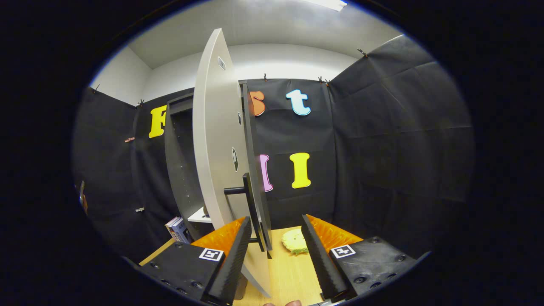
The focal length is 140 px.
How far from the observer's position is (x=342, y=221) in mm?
1043

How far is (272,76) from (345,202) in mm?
1410

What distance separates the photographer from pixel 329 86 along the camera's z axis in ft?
3.175

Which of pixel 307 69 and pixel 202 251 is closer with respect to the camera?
pixel 202 251

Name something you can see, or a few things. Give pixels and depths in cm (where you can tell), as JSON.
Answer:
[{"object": "wooden table", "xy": [293, 276]}, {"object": "white shelf", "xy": [199, 216], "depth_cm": 54.2}, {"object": "dark shoe cabinet", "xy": [180, 161], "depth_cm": 57.6}, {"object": "pale yellow shoe", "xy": [294, 241], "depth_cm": 63.9}]

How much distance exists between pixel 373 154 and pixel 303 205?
0.711m

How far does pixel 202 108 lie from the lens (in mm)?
122

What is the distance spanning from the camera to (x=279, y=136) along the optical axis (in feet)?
3.394

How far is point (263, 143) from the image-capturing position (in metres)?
1.021

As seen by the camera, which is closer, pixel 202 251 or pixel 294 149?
pixel 202 251

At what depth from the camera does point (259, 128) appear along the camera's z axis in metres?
1.015

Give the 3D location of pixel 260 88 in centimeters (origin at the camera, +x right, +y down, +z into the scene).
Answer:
(-11.7, -65.8, 100.6)

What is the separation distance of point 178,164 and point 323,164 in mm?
992

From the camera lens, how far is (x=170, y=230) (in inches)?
18.98

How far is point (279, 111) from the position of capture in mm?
1027

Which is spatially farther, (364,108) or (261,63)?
(261,63)

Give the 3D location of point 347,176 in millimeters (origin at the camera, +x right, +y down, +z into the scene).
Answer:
(572, 162, 982)

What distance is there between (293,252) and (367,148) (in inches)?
32.78
